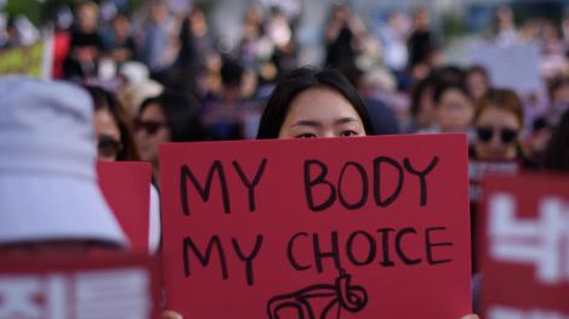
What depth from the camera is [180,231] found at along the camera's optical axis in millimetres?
3189

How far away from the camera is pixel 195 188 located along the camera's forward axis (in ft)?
10.5

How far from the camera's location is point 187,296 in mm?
3132

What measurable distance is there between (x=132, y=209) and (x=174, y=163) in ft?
1.00

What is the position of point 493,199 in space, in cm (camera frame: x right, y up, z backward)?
(33, -6, -184)

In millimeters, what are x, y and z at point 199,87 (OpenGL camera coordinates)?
(-1166, 983, -16053)

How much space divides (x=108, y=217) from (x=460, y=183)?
1.53m

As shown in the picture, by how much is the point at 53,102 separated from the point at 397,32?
25.3 m

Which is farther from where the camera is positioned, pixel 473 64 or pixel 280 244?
pixel 473 64

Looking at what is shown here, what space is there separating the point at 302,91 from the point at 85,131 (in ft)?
5.85

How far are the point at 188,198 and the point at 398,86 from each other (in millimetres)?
16942

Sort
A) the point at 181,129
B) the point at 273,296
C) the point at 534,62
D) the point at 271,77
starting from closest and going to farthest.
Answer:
the point at 273,296
the point at 181,129
the point at 534,62
the point at 271,77

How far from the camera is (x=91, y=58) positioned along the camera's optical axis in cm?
1513

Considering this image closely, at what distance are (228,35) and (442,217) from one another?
58.4m

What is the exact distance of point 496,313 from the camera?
6.04ft

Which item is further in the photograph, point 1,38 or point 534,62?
point 1,38

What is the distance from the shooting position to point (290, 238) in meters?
3.16

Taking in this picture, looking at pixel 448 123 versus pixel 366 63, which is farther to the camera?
pixel 366 63

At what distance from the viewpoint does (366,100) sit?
5.60m

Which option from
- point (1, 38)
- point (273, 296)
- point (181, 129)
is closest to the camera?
point (273, 296)

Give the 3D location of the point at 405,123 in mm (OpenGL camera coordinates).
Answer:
(1166, 350, -11146)

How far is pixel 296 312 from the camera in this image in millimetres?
3120

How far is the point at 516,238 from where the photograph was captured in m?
1.82
